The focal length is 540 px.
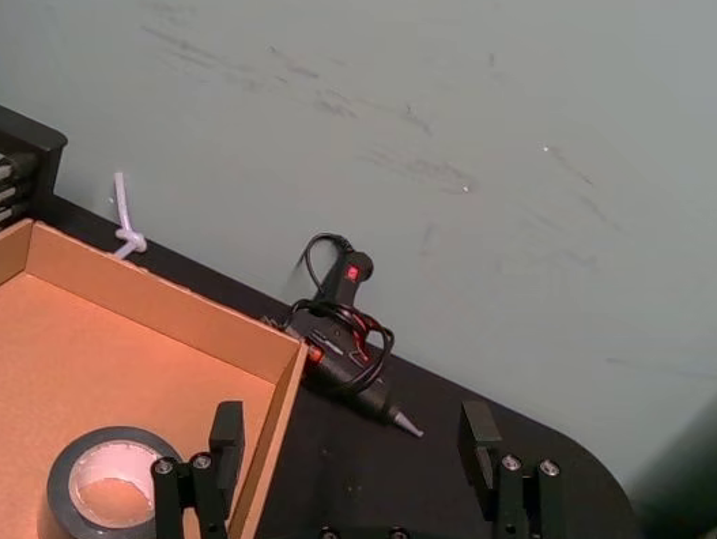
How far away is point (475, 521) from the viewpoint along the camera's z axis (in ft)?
1.124

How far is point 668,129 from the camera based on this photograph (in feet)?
1.210

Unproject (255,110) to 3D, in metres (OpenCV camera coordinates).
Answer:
(-0.078, -0.120, 0.399)

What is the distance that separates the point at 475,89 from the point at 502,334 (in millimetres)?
197

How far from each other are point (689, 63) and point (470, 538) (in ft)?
1.088

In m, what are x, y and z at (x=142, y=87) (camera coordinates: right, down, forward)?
(-0.168, -0.141, 0.404)

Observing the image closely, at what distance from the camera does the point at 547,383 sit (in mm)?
461

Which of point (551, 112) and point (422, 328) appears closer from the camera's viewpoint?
point (551, 112)

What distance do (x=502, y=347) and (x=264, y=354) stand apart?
20.7 cm

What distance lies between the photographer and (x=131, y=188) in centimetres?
43.9

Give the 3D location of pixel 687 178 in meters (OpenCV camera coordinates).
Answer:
(0.230, -0.063, 0.380)

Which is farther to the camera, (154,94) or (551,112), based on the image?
(154,94)

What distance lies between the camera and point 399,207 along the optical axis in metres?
0.415

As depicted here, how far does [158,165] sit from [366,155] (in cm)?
17.1

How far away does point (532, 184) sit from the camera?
39.5cm

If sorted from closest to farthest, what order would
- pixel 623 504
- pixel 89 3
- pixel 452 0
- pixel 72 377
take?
pixel 72 377 < pixel 452 0 < pixel 89 3 < pixel 623 504

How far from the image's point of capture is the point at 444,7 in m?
0.355

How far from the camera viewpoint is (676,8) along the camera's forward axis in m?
0.339

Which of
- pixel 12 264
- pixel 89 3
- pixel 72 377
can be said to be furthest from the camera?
pixel 89 3

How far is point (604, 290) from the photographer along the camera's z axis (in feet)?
1.383

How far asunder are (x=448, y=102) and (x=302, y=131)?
0.356ft

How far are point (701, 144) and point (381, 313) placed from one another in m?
0.260
